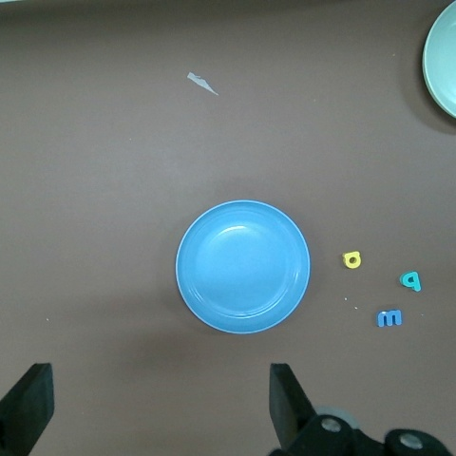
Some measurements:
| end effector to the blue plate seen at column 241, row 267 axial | 39.3 centimeters |
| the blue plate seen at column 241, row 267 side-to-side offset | Right by 9.5 centimeters |
